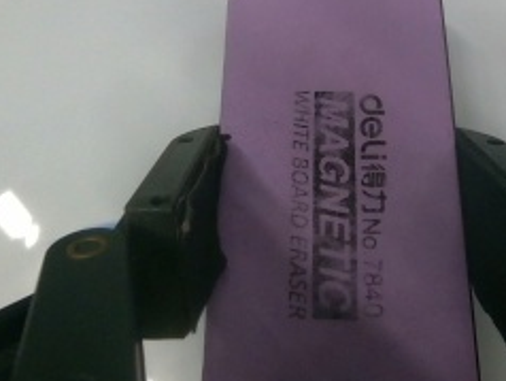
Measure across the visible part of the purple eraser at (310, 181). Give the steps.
True span ≈ 4.2 cm
Edges: (224, 181), (456, 181)
Span in the image = 456 − 224 = 232 px
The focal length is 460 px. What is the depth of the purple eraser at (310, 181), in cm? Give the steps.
Distance = focal length × true span ÷ span in the image = 460 × 4.2 ÷ 232 = 8.3 cm
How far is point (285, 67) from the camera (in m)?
0.091
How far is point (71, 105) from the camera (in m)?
0.137
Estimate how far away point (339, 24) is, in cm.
9.2
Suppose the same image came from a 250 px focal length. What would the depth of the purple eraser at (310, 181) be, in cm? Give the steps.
Distance = focal length × true span ÷ span in the image = 250 × 4.2 ÷ 232 = 4.5 cm
